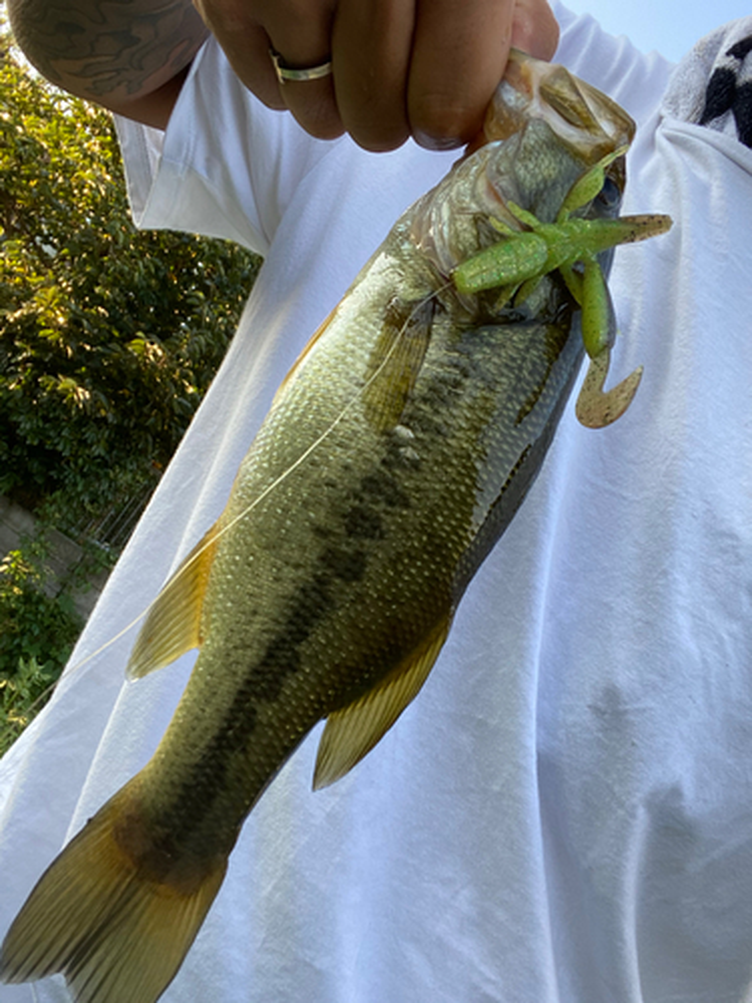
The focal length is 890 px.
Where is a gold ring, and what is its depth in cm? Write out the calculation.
Location: (297, 73)
Edge pixels: (271, 61), (327, 75)
Size in pixels = sqrt((327 - 271)^2 + (75 - 61)^2) = 58 px
Physical size ≈ 2.0 cm
Distance from the camera = focal length * physical size / size in pixels = 890 * 2.0 / 58 = 30.7 cm
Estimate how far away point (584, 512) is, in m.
0.44
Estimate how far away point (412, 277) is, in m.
0.34
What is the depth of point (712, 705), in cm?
39.1
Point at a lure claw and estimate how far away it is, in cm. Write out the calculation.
Location: (604, 402)
Edge pixels: (590, 428), (610, 350)
Size in pixels = sqrt((610 - 590)^2 + (428 - 350)^2) = 81 px
Physical size ≈ 2.6 cm
Distance from the camera = focal length * physical size / size in pixels = 890 * 2.6 / 81 = 28.6 cm
